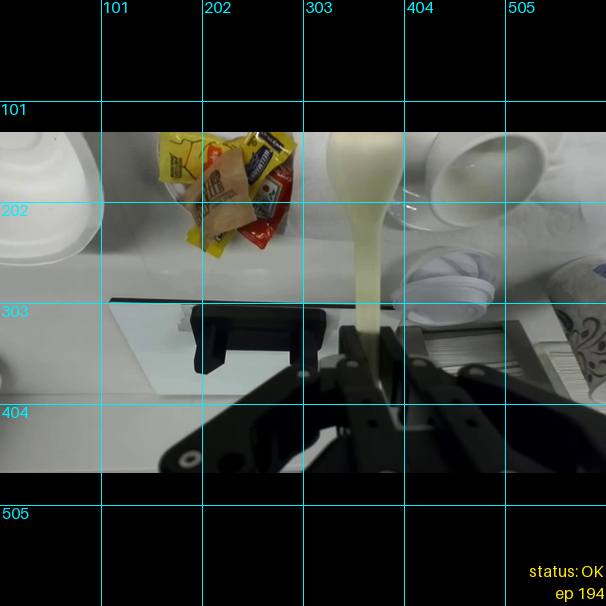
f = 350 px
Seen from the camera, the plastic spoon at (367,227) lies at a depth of 0.155 m.
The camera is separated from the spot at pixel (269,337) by 0.360 m.
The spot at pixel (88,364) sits 0.424 m from the camera.
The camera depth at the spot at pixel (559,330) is 0.401 m.
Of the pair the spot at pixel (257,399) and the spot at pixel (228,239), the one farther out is the spot at pixel (228,239).
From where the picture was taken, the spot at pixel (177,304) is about 0.337 m away.
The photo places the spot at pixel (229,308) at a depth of 0.337 m.
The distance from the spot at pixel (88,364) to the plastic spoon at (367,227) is 0.410 m.
